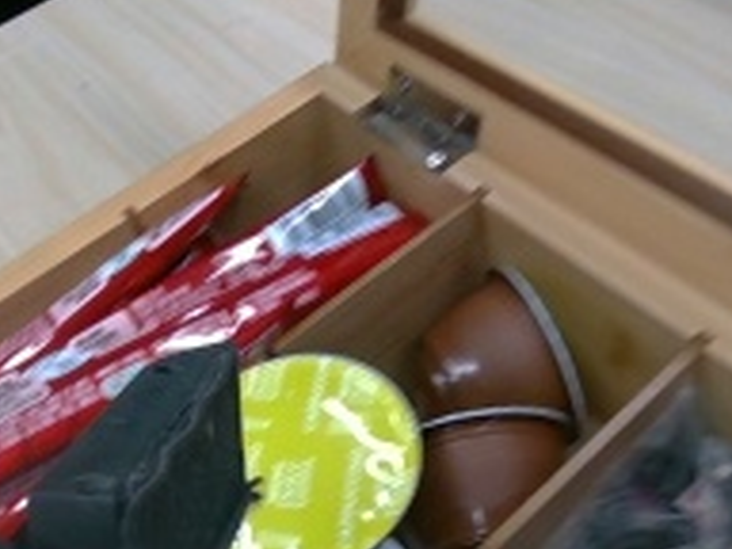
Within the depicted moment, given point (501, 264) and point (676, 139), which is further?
point (676, 139)

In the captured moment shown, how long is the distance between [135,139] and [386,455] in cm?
25.6

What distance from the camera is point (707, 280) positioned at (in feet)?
0.60

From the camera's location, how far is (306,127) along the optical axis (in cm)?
25.9

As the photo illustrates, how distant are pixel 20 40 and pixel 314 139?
0.869 feet

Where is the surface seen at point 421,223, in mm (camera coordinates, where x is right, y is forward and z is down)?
(16, 239, -14)

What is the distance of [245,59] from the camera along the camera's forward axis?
40.9 cm

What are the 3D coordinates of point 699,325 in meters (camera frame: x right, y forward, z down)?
(0.074, 0.178, 0.011)

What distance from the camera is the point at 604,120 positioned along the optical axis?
203mm

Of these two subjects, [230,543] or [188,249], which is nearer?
[230,543]

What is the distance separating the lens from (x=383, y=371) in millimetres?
226

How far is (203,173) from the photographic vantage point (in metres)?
0.24

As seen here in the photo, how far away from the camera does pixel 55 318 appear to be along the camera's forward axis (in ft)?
0.71

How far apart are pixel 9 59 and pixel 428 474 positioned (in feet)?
1.17

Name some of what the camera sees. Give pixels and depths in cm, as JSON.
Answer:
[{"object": "yellow capsule", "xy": [325, 455], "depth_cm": 17.3}]

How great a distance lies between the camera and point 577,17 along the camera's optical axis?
387 millimetres

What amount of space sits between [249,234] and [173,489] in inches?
6.40

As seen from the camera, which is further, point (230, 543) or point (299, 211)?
point (299, 211)
